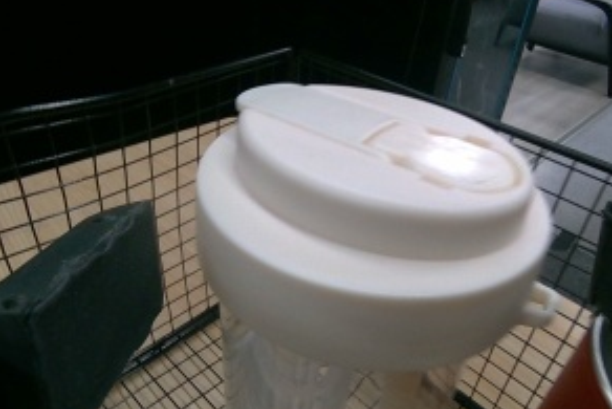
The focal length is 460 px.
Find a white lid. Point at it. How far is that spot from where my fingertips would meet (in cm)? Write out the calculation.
Where the fingertips would meet: pixel (372, 215), depth ~ 11.2 cm
White lid: pixel (376, 214), depth ~ 8.2 cm
Ahead = object depth - fingertip depth = 8.2 - 11.2 = -3.0 cm
Right of the fingertips ~ -0.2 cm
Down from the fingertips ~ -0.2 cm
Distance = sqrt(ahead**2 + right**2 + down**2) = sqrt((-3.0)**2 + (-0.2)**2 + (-0.2)**2) = 3.0 cm
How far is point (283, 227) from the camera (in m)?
0.09
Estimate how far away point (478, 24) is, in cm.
143.3
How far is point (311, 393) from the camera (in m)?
0.10
